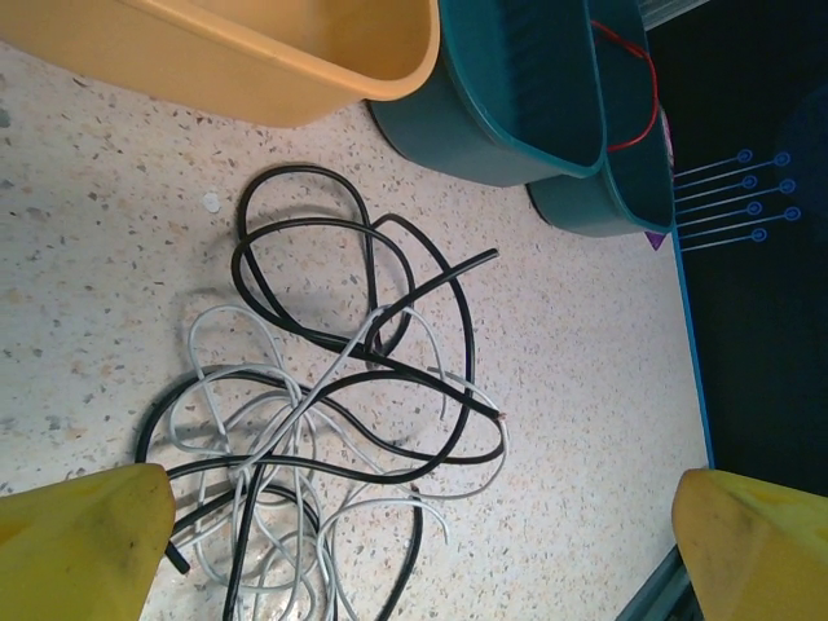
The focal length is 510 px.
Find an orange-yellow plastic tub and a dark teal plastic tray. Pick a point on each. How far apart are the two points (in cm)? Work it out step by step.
Orange-yellow plastic tub: at (280, 64), depth ≈ 14.2 cm
Dark teal plastic tray: at (507, 113), depth ≈ 35.5 cm
Difference across the image ≈ 12.5 cm
Depth difference = 35.5 - 14.2 = 21.3 cm
Total distance = √(difference across the image² + depth difference²) = √(12.5² + 21.3²) = 24.7 cm
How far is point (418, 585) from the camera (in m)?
0.239
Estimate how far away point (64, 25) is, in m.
0.130
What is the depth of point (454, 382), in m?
0.282
